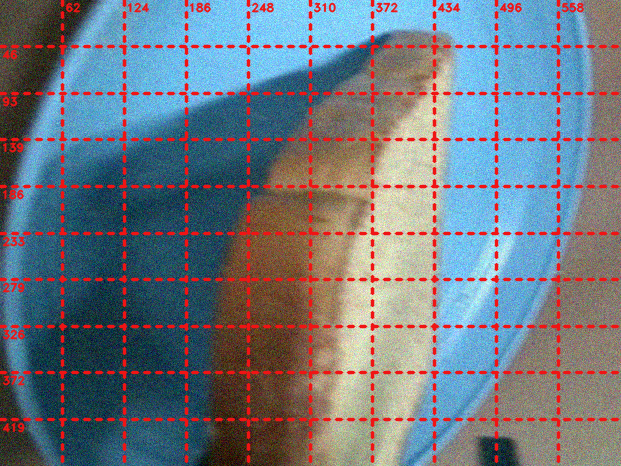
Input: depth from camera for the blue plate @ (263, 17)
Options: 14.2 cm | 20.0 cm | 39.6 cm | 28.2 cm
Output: 20.0 cm
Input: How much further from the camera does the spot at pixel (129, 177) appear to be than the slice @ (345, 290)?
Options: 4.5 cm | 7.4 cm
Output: 7.4 cm
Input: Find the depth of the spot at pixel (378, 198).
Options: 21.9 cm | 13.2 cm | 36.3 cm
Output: 13.2 cm
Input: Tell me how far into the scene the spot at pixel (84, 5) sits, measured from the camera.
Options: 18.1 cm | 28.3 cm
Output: 18.1 cm
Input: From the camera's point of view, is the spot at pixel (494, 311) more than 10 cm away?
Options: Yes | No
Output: Yes
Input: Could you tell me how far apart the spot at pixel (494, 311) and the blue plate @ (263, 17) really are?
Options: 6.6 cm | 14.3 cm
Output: 14.3 cm
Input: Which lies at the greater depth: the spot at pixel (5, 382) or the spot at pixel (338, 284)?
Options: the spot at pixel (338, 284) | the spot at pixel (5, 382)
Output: the spot at pixel (5, 382)
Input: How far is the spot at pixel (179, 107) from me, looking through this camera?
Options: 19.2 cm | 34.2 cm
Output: 19.2 cm
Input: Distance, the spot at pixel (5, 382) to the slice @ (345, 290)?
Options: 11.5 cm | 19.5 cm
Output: 11.5 cm
